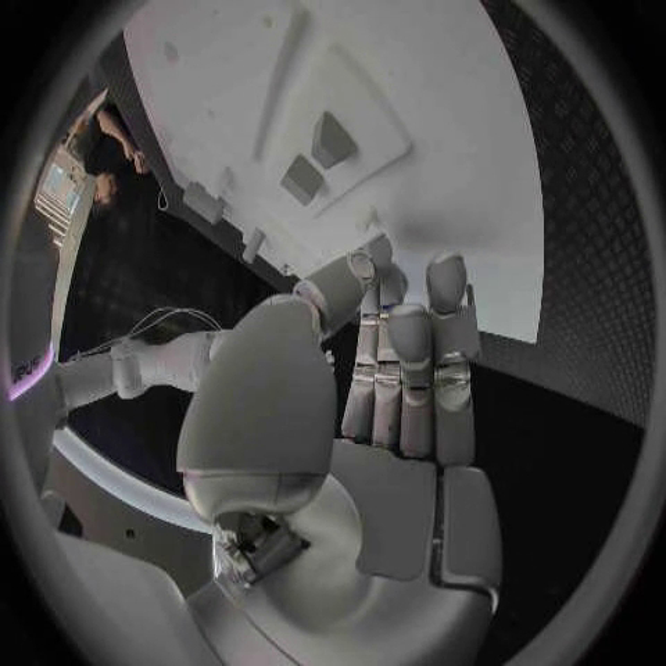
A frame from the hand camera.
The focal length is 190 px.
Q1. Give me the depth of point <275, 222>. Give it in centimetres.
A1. 20.0 cm

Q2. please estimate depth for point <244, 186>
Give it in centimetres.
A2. 16.5 cm

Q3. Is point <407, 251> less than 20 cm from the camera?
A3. yes

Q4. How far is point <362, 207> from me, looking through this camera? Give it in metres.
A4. 0.123 m

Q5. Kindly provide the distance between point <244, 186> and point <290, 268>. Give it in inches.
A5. 5.4 in

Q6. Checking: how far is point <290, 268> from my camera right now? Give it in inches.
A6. 11.6 in

